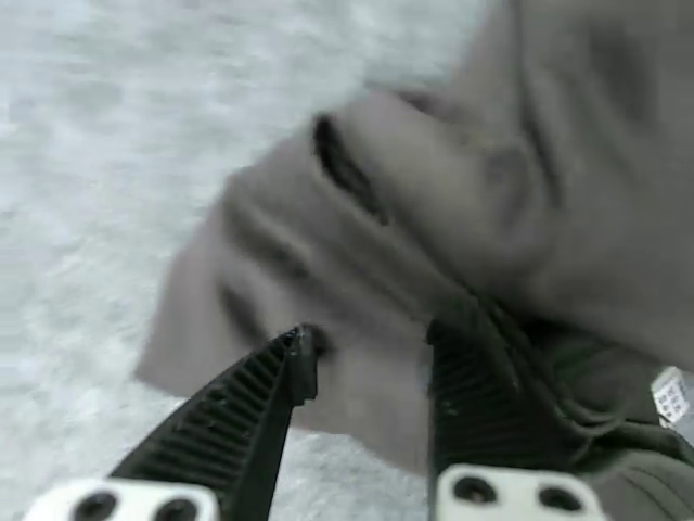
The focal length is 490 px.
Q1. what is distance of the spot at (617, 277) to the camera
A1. It's 12.0 cm away.

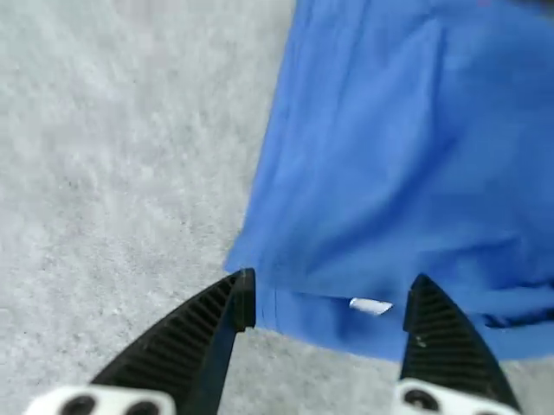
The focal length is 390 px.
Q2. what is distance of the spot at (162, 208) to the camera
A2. It's 16.9 cm away.

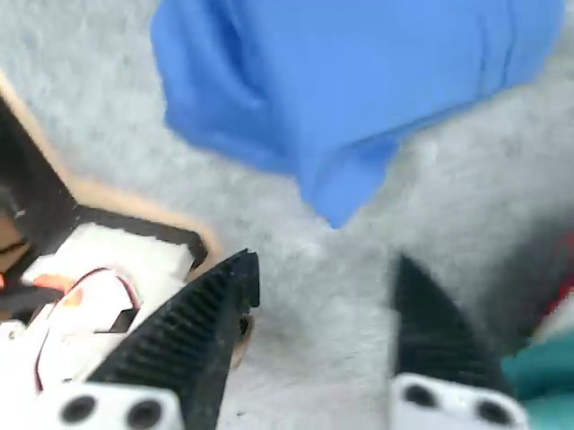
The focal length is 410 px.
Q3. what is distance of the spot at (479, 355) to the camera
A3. It's 8.7 cm away.

